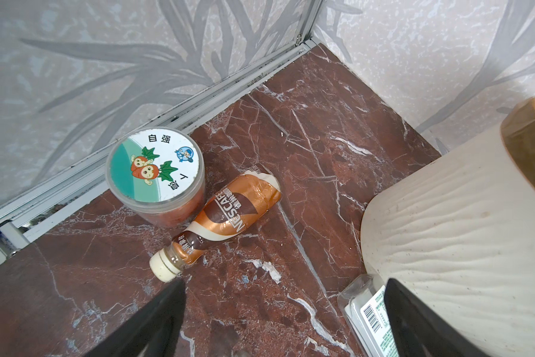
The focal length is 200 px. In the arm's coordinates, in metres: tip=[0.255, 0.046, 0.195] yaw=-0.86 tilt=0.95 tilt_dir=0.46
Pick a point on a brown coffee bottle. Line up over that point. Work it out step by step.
Brown coffee bottle: pixel (222, 216)
Where the gripper would land: (233, 284)
Gap right in the image ≈ -0.026 m
Gap up in the image ≈ 0.067 m
Image right, in the arm's axes = (cos(yaw), sin(yaw)) = (cos(-0.86), sin(-0.86)) = (0.652, -0.758)
Image up, in the arm's axes = (-sin(yaw), cos(yaw)) = (0.758, 0.652)
Move = gap right × image right + gap up × image up = -0.026 × (0.652, -0.758) + 0.067 × (0.758, 0.652) = (0.034, 0.063) m
Goal = tip + move = (0.255, 0.046) + (0.034, 0.063) = (0.289, 0.109) m
Length of the move = √(0.034² + 0.063²) = 0.072 m
Lined up to begin with (within 0.02 m)? 0.072 ≥ 0.02, so no
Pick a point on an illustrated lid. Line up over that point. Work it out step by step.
Illustrated lid: pixel (154, 173)
Where the gripper would land: (233, 284)
Gap right in the image ≈ -0.093 m
Gap up in the image ≈ 0.092 m
Image right, in the arm's axes = (cos(yaw), sin(yaw)) = (cos(-0.86), sin(-0.86)) = (0.652, -0.758)
Image up, in the arm's axes = (-sin(yaw), cos(yaw)) = (0.758, 0.652)
Move = gap right × image right + gap up × image up = -0.093 × (0.652, -0.758) + 0.092 × (0.758, 0.652) = (0.009, 0.130) m
Goal = tip + move = (0.255, 0.046) + (0.009, 0.130) = (0.264, 0.176) m
Length of the move = √(0.009² + 0.130²) = 0.130 m
Lined up to begin with (within 0.02 m)? 0.130 ≥ 0.02, so no
